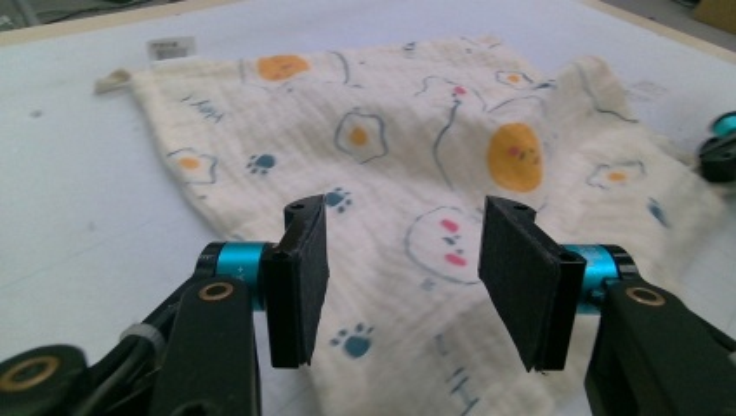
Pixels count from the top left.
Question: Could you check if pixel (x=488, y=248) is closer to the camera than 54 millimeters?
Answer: no

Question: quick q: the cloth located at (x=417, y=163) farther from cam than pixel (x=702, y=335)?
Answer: yes

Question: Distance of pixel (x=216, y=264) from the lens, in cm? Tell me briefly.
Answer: From the viewpoint of this photo, pixel (x=216, y=264) is 7.7 centimeters away.

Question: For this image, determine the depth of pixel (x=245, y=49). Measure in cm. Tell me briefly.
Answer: From the viewpoint of this photo, pixel (x=245, y=49) is 28.8 centimeters away.

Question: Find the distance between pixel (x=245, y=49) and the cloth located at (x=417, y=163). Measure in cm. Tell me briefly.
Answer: Taking depth into account, pixel (x=245, y=49) and the cloth located at (x=417, y=163) are 17.5 centimeters apart.

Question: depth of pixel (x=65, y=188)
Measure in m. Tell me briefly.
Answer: From the lens, pixel (x=65, y=188) is about 0.183 meters away.

